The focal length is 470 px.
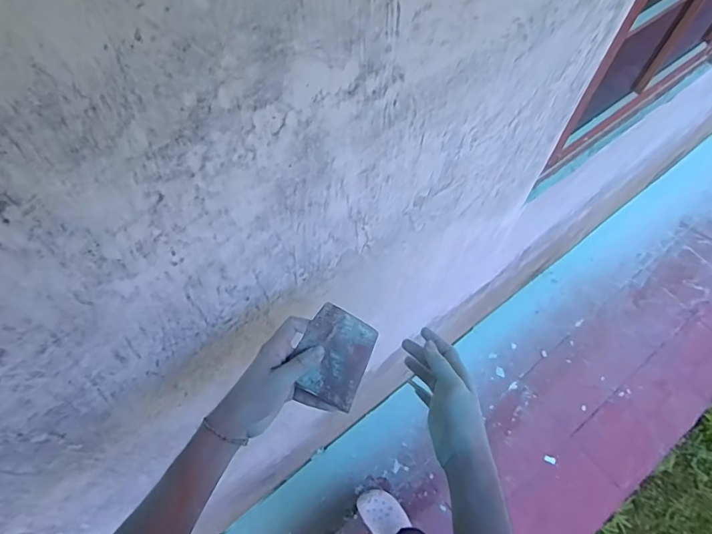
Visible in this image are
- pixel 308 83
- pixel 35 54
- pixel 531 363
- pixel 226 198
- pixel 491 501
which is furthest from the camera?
pixel 531 363

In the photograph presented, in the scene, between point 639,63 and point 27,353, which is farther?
point 639,63

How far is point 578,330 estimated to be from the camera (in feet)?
7.466

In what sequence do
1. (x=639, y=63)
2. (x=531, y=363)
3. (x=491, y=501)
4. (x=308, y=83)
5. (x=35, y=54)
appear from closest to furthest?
(x=35, y=54) → (x=308, y=83) → (x=491, y=501) → (x=639, y=63) → (x=531, y=363)

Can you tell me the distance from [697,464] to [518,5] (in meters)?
2.557

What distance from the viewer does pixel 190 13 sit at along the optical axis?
0.917ft

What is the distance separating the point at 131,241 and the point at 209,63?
0.529 feet

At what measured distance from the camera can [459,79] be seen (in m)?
0.529

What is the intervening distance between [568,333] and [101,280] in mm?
2266

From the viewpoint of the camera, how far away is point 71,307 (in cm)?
39.7

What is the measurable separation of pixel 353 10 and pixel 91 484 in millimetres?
729

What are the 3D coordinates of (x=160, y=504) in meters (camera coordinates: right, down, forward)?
(-0.187, 0.228, 0.451)

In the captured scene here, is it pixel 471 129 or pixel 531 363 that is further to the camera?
pixel 531 363

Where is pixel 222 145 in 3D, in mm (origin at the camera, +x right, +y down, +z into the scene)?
(-105, -96, 373)

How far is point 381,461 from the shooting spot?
1.963 m

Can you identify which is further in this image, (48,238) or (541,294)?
(541,294)

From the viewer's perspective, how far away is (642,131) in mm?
1411

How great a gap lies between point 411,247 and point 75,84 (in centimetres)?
62.5

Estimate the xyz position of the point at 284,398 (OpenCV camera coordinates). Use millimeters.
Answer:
(-78, 143, 514)

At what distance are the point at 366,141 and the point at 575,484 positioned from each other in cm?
199.2

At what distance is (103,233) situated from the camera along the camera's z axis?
35.9cm

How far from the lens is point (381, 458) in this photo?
1967mm

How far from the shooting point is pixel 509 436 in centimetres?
205.2
